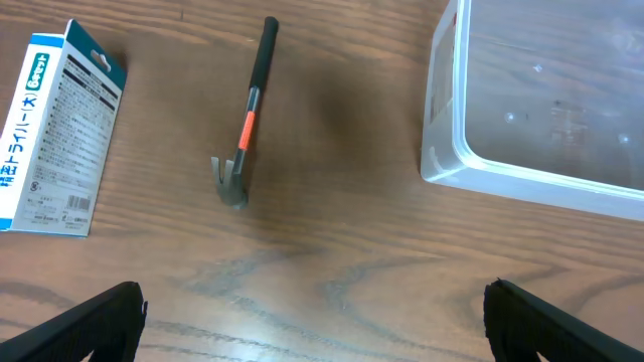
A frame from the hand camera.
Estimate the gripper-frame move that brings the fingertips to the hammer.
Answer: left by 6.2 cm, up by 0.0 cm and forward by 19.5 cm
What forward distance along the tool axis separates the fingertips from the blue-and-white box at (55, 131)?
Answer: approximately 14.2 cm
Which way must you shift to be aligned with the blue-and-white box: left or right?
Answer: left
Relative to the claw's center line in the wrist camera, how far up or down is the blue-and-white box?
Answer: up by 0.6 cm
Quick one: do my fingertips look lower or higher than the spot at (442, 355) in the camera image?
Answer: higher
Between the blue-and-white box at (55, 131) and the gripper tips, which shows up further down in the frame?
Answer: the gripper tips
